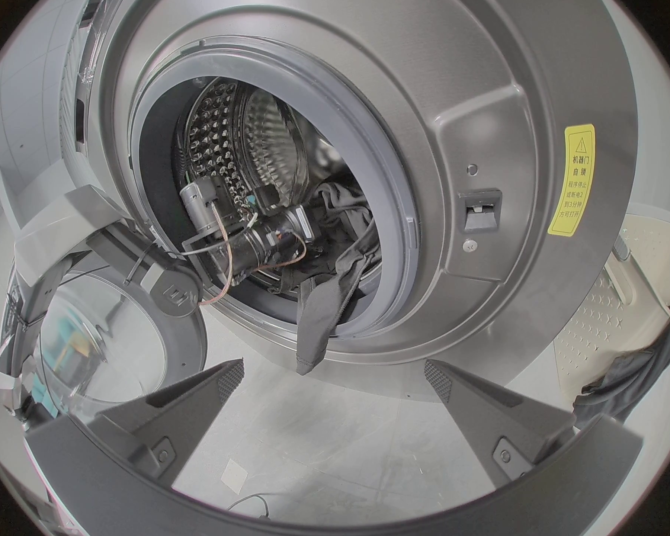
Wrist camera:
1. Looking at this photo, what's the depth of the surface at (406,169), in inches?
Looks like 3.2in.
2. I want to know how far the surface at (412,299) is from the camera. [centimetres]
Maybe 14.4cm.
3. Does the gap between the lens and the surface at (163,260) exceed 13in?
No
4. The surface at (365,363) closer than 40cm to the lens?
Yes
